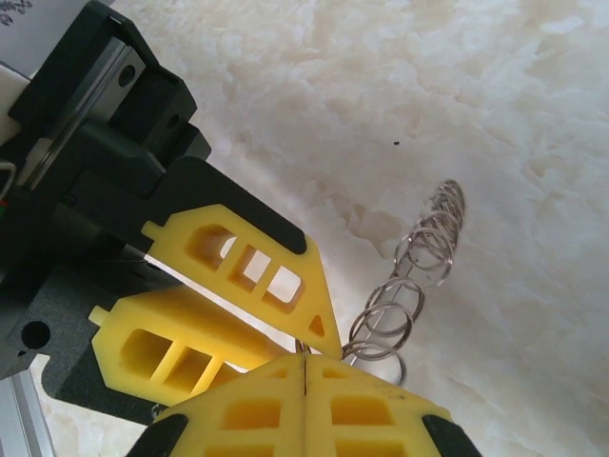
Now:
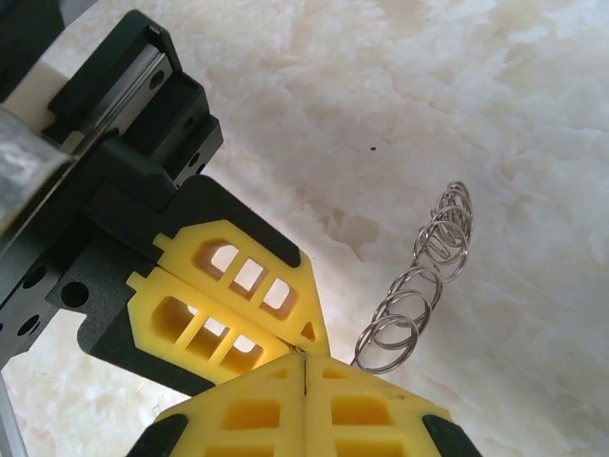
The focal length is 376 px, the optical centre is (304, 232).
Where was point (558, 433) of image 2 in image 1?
[588, 440]
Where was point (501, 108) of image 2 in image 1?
[532, 101]
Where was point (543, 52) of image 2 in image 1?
[578, 43]
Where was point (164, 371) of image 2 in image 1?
moved
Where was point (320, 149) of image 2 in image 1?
[342, 143]
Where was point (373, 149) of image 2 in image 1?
[396, 143]
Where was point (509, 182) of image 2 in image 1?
[539, 178]
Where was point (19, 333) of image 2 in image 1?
moved
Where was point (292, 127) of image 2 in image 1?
[314, 120]
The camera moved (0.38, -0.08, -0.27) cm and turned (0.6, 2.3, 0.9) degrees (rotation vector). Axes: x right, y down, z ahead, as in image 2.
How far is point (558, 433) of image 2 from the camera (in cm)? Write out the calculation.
Same point in image 1: (588, 440)
Lens distortion: small
With the camera's turn undone = (588, 440) rotated by (-0.6, -2.3, -0.9) degrees = (570, 435)
Shift in x = 570 - 558 = 12 px
Pixels from centre = 570 - 304 = 266 px
Depth = (focal length * move right - pixels from centre * move ahead) / shift = (376 * 0.38 - 266 * (-0.27)) / 12 = (142.88 - (-71.82)) / 12 = 214.7 / 12 = 17.9 cm
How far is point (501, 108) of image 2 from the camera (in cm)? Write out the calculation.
Same point in image 1: (532, 101)
Lens distortion: small
With the camera's turn undone = (532, 101) rotated by (-0.6, -2.3, -0.9) degrees = (509, 105)
Shift in x = 509 - 501 = 8 px, too small to triangulate
Estimated depth: about 26.6 cm
